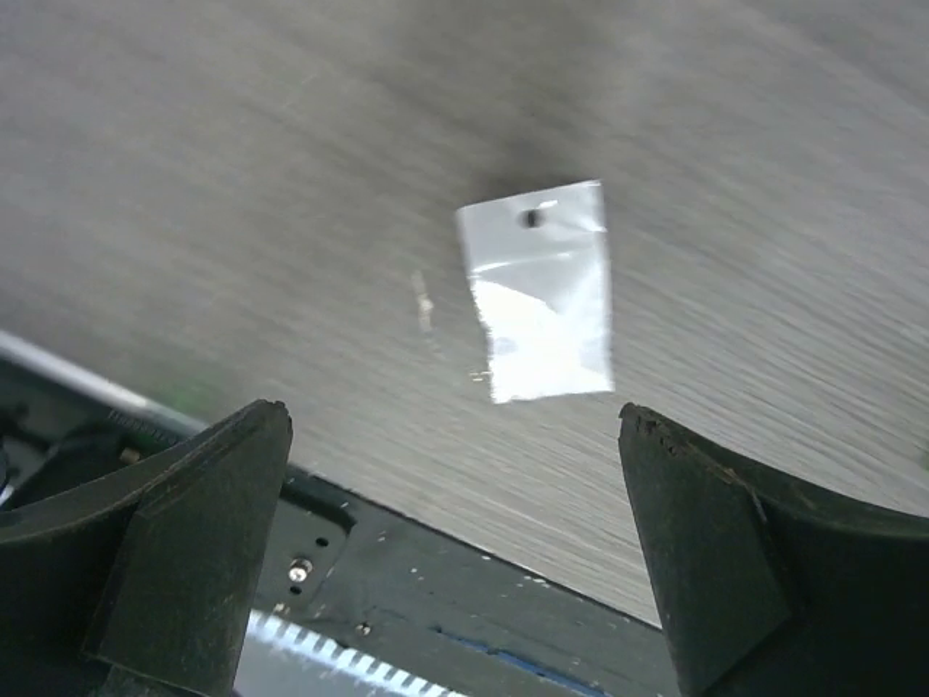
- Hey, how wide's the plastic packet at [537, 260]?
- Around 1.8 inches
